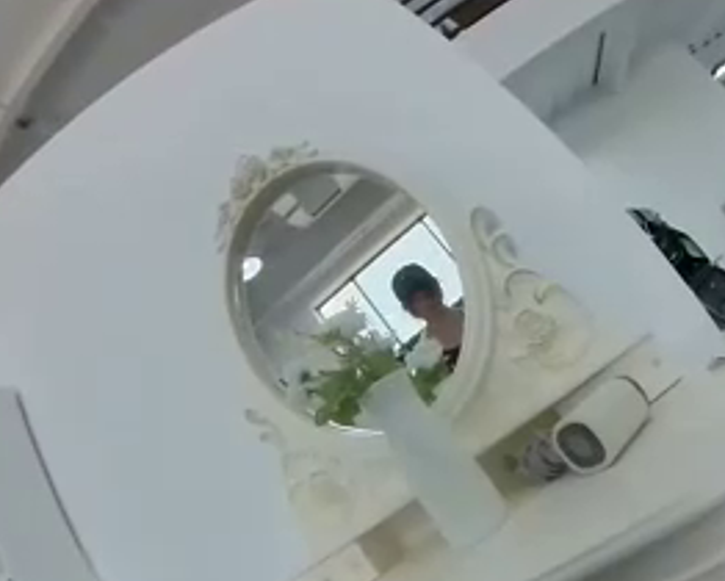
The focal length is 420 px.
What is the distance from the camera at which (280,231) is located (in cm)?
91.5

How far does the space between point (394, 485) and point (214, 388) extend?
0.451 metres

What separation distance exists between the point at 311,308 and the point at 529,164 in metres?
0.503

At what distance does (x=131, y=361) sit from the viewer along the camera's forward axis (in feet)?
3.287

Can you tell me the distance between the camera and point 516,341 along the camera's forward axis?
653 mm

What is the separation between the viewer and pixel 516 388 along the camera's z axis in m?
0.641

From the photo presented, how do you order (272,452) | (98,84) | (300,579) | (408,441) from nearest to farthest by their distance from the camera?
(408,441) < (300,579) < (272,452) < (98,84)

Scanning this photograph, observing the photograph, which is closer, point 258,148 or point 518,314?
point 518,314

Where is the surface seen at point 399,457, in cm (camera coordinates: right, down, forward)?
(4.6, 21.2, 49.9)

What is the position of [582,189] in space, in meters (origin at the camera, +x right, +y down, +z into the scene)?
(0.382, -0.194, 0.695)

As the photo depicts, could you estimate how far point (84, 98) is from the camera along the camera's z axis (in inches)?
164.24

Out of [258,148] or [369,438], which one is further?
[258,148]

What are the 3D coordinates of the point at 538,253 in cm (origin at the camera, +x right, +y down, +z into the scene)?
(29.2, -7.1, 67.7)

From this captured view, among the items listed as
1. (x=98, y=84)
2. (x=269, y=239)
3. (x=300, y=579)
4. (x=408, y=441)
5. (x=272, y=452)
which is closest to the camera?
(x=408, y=441)

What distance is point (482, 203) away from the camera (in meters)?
0.732

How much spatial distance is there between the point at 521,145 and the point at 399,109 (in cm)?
25.3

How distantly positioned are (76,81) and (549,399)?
5375 millimetres

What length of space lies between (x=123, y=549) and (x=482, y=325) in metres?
1.131

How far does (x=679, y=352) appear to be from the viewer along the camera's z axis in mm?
541

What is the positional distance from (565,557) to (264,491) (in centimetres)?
69.8

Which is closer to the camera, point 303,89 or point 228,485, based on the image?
point 228,485

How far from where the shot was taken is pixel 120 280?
1063 mm

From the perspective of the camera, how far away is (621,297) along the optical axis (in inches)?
24.33
